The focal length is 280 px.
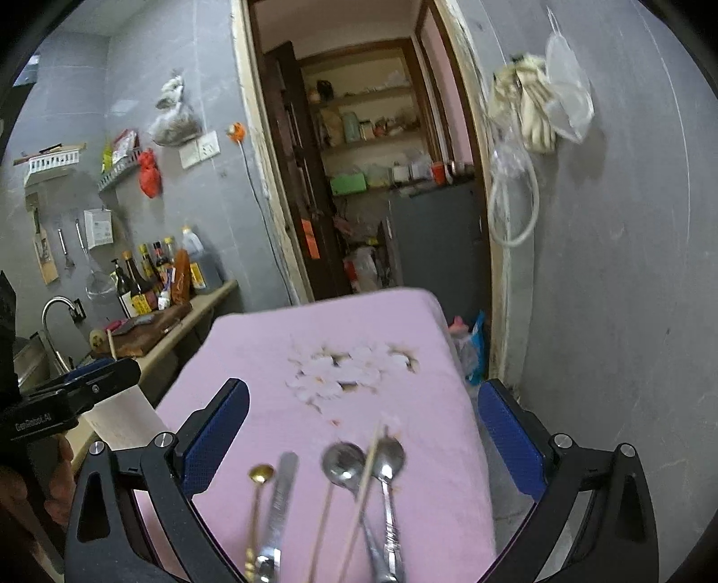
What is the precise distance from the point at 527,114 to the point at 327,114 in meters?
1.714

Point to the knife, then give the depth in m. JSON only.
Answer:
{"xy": [281, 498], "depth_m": 0.210}

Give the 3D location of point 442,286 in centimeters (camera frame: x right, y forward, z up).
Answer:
(39.7, 129.3, 7.8)

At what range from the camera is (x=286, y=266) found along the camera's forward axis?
3.012 ft

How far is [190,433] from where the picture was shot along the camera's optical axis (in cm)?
6.7

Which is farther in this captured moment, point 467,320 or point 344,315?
point 467,320

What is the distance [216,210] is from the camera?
2.719ft

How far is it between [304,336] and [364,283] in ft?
4.538

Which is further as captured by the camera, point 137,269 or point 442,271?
point 442,271

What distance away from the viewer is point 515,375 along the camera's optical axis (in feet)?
3.407

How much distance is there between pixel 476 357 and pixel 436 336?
2.999 ft

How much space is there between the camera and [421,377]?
336 mm

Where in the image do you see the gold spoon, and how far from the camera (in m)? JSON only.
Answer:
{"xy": [261, 476], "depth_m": 0.237}

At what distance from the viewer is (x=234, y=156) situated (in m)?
0.748

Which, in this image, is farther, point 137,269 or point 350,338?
point 137,269

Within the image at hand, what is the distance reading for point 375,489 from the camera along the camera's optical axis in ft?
0.681

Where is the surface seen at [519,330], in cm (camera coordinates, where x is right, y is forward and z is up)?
(62.0, 94.4, -10.9)

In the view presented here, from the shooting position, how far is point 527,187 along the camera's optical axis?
66.8 cm

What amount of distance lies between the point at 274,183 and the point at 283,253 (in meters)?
0.241
